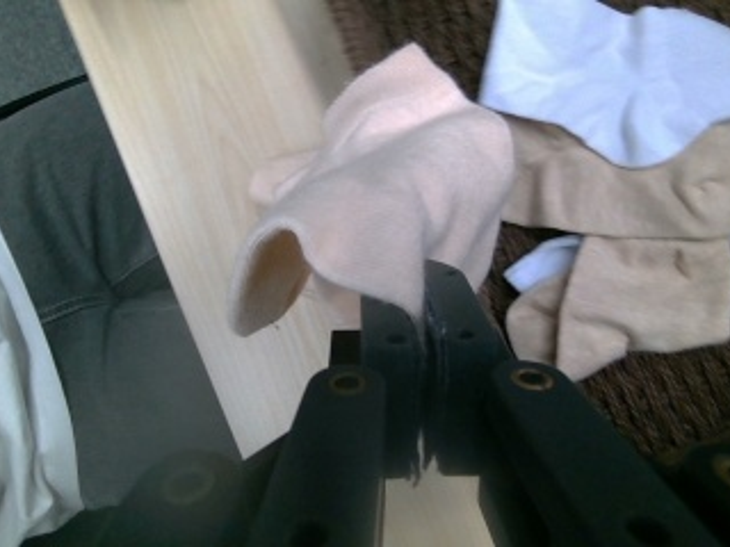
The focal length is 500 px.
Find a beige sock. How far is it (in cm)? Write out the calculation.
Pixel: (644, 297)
Edge pixels: (620, 240), (620, 356)
Apparent size = 356 - 240 = 116 px
True size ≈ 6.3 cm
Depth = focal length · true size / apparent size = 500 · 6.3 / 116 = 27.2 cm
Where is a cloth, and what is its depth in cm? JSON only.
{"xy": [635, 78], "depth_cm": 27.0}
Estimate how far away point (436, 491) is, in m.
0.31
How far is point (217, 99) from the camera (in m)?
0.32
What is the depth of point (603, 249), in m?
0.27
